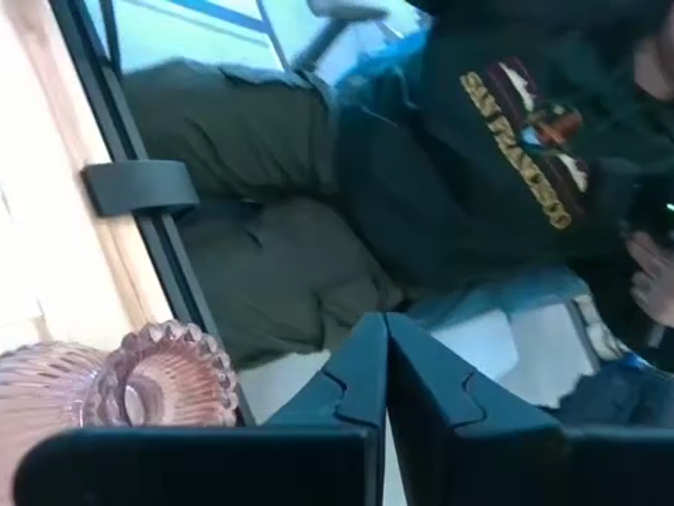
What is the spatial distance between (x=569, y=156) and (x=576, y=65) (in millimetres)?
94

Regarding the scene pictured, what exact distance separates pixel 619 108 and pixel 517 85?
106 mm

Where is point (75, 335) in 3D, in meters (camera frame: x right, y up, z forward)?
(-0.114, -0.036, 0.198)

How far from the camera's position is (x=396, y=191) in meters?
0.534

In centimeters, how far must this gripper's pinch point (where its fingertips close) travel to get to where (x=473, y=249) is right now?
43.6

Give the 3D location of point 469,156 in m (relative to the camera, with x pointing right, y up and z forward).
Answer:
(0.145, 0.105, 0.494)

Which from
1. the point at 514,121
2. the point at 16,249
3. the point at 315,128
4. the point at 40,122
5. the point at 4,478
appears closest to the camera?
the point at 4,478

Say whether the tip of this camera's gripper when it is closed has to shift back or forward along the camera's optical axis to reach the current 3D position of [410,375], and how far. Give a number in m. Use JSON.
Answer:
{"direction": "back", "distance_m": 0.032}

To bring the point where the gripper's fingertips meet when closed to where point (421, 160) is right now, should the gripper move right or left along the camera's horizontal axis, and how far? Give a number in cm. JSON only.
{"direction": "right", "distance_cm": 8.7}

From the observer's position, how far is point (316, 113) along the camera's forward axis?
56.2cm

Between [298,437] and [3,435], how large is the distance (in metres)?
0.186

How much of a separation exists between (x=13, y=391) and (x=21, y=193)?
0.086m

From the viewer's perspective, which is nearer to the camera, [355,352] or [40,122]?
[355,352]

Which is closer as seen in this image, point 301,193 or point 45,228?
point 45,228

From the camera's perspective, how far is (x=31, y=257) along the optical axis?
196 millimetres

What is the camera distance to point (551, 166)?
47.1 cm

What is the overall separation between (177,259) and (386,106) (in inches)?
15.01

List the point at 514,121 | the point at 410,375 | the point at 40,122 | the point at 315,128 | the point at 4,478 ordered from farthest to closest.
the point at 315,128 → the point at 514,121 → the point at 40,122 → the point at 4,478 → the point at 410,375

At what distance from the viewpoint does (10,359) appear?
0.177 meters

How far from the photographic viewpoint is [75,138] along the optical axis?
0.231 metres

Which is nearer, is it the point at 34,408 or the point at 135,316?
the point at 34,408

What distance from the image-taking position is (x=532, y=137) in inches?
18.66

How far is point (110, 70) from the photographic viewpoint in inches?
10.36

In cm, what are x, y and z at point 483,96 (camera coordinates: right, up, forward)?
(15.8, 16.8, 48.6)

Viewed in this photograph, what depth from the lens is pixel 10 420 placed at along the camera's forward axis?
170mm

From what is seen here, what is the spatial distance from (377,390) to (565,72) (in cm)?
50.1

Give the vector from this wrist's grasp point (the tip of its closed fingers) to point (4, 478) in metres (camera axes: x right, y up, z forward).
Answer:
(-0.131, -0.061, 0.054)
